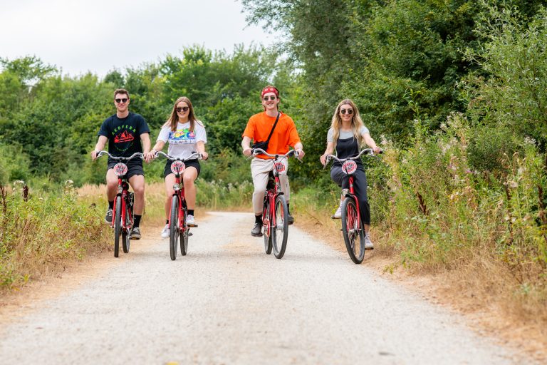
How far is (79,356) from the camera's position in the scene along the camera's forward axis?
8156mm

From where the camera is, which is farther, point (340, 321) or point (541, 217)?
point (541, 217)

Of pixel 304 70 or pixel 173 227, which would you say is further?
pixel 304 70

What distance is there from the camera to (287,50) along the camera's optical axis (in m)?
45.1

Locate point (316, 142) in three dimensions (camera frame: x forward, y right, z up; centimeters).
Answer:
(4187, 134, 125)

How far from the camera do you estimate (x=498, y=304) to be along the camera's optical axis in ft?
33.7

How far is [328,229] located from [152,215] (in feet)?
29.8

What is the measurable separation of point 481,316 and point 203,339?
247 centimetres

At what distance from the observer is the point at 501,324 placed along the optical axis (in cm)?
964

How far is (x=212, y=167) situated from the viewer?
7756cm

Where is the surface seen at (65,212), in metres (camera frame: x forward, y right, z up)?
(19.50, -3.01, -0.43)

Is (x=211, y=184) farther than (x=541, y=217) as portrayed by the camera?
Yes

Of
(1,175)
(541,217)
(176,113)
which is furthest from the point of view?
(1,175)

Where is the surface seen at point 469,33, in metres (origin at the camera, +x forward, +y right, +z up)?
(27.44, 3.99, 3.02)

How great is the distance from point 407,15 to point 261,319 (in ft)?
60.1

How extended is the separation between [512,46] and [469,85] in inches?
217

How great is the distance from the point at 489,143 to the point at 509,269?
19.9 ft

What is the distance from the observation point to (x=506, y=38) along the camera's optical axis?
17.6 meters

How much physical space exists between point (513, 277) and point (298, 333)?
297cm

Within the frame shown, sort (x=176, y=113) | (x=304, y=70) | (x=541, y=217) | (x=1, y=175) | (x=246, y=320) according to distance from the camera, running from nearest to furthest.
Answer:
(x=246, y=320) → (x=541, y=217) → (x=176, y=113) → (x=304, y=70) → (x=1, y=175)

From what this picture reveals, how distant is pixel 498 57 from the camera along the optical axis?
56.7 feet

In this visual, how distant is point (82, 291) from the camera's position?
42.7 feet

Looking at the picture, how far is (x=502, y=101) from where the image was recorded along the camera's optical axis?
1770cm
